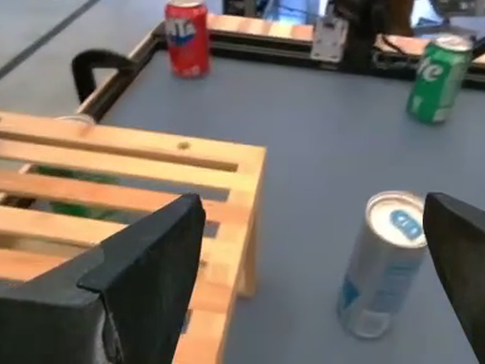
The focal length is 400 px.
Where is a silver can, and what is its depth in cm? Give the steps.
Position in the image: (379, 264)
Opposite edges: (351, 254), (417, 275)
Size in pixels = √((417 - 351)² + (275 - 254)²) = 69 px
True size ≈ 4.9 cm
Distance from the camera = focal length × true size / size in pixels = 400 × 4.9 / 69 = 28.4 cm
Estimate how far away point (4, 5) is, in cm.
296.4
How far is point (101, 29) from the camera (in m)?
2.78
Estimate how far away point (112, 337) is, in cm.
6.1
